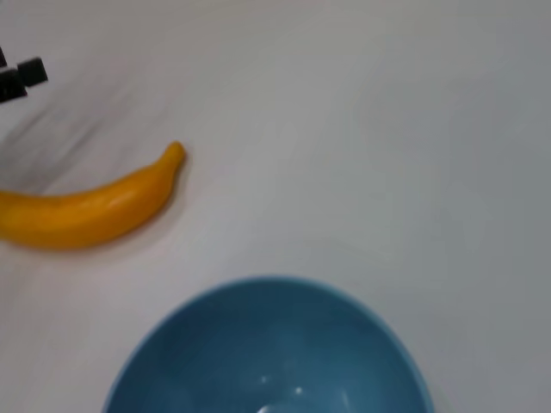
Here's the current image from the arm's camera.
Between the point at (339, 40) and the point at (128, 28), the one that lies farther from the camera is the point at (128, 28).
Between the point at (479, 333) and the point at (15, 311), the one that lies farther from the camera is the point at (15, 311).
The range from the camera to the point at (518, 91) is 14.1 inches.
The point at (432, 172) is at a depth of 13.4 inches.
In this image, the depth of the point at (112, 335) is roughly 13.2 inches.
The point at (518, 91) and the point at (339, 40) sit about 6.0 inches from each other.
